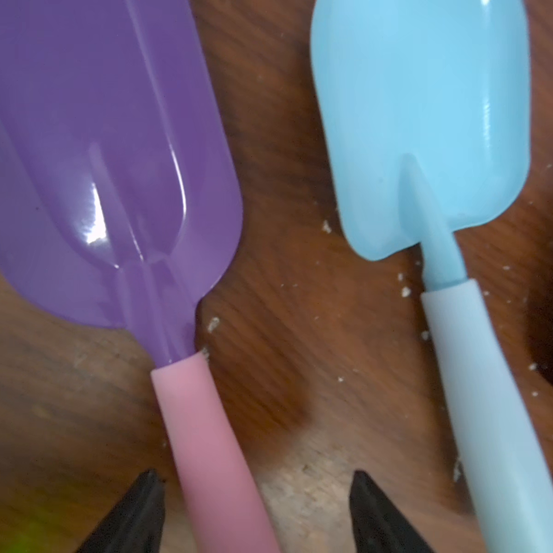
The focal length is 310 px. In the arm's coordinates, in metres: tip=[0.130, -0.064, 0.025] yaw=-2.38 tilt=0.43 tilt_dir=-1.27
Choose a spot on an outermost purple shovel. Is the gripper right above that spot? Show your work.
Outermost purple shovel: at (76, 157)
Spot straight below the gripper: (246, 450)
Offset right in the picture ~ -0.049 m
Offset up in the picture ~ 0.087 m
Picture right, in the arm's axes = (cos(yaw), sin(yaw)) = (cos(-2.38), sin(-2.38)) = (-0.724, -0.690)
Picture up, in the arm's axes = (-sin(yaw), cos(yaw)) = (0.690, -0.724)
Move = offset right * picture right + offset up * picture up = -0.049 * (-0.724, -0.690) + 0.087 * (0.690, -0.724) = (0.096, -0.029) m
Target = tip + move = (0.130, -0.064) + (0.096, -0.029) = (0.226, -0.093) m
Length of the move = sqrt(0.096**2 + (-0.029)**2) = 0.100 m
Lined up (within 0.02 m)? 0.100 >= 0.02, so no
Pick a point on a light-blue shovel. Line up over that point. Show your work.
Light-blue shovel: at (422, 120)
Spot straight below the gripper: (246, 450)
Offset right in the picture ~ 0.064 m
Offset up in the picture ~ 0.103 m
Picture right, in the arm's axes = (cos(yaw), sin(yaw)) = (cos(-2.38), sin(-2.38)) = (-0.724, -0.690)
Picture up, in the arm's axes = (-sin(yaw), cos(yaw)) = (0.690, -0.724)
Move = offset right * picture right + offset up * picture up = 0.064 * (-0.724, -0.690) + 0.103 * (0.690, -0.724) = (0.025, -0.119) m
Target = tip + move = (0.130, -0.064) + (0.025, -0.119) = (0.155, -0.183) m
Length of the move = sqrt(0.025**2 + (-0.119)**2) = 0.122 m
Lined up already (within 0.02 m)? 0.122 >= 0.02, so no
